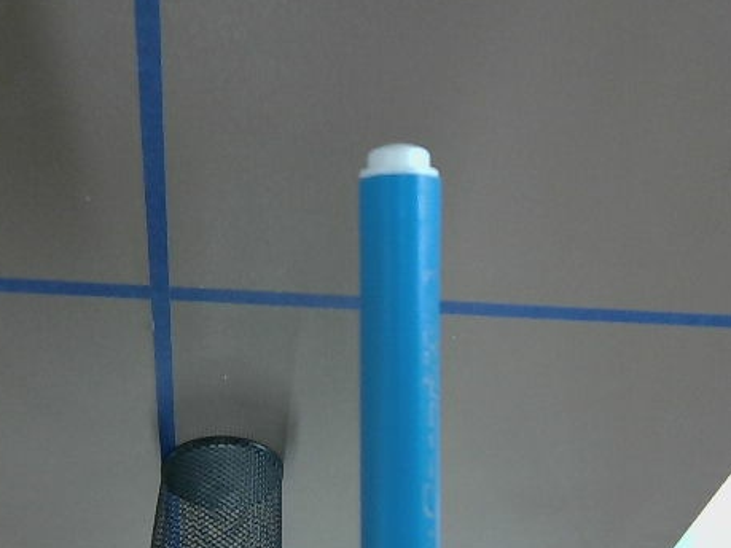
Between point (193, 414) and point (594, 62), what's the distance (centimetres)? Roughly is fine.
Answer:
Looks like 31 centimetres.
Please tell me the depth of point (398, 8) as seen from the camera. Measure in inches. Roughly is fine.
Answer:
It's 12 inches away.
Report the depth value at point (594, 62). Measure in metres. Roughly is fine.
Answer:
Looks like 0.32 metres.
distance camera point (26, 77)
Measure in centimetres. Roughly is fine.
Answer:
30 centimetres from the camera.
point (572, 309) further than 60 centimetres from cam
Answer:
nope
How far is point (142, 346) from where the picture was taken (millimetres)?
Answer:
Maybe 416 millimetres.
